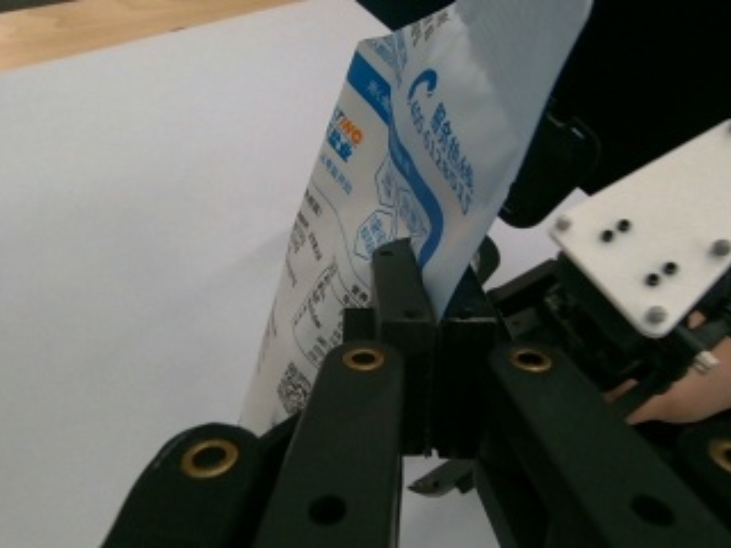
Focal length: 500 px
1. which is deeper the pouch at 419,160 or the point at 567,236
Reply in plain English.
The point at 567,236 is more distant.
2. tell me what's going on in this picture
a black gripper is pinching a white packet with blue and orange printing on it. it's over a plain white surface with a strip of wood at the top left. on the right there's another mechanical part with a pale plate, and a bit of someone's skin showing near it.
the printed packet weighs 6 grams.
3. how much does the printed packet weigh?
it weighs 6 grams.
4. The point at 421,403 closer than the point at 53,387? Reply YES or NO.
YES
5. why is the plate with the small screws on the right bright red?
it isn't red, that plate is white or light grey.
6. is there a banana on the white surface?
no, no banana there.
